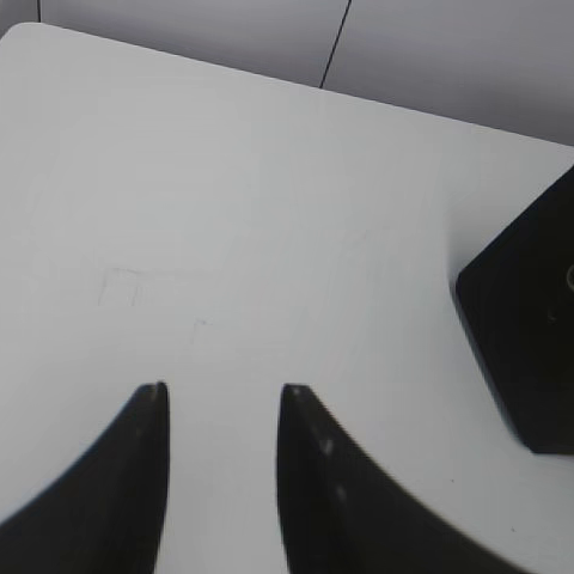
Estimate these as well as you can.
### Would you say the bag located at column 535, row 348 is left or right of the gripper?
right

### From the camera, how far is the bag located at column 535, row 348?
36.7 cm

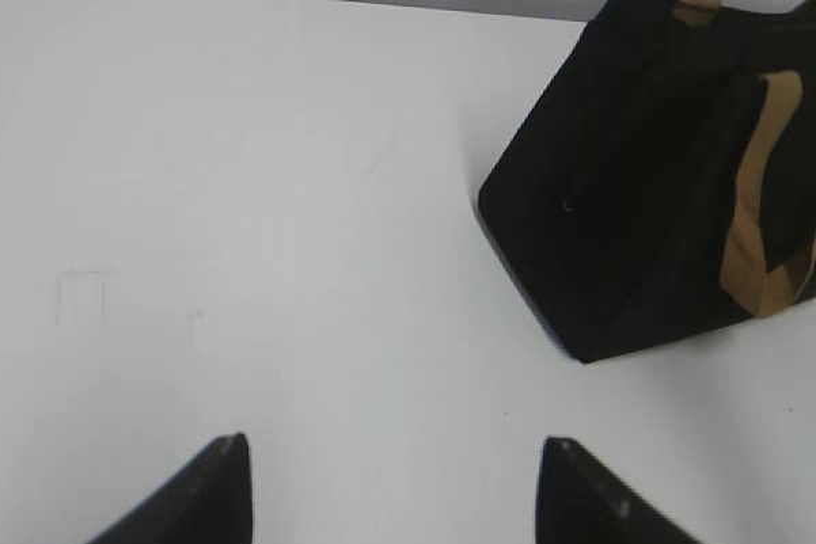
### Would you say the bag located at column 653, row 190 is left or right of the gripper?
right

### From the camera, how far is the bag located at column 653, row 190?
31.7 cm

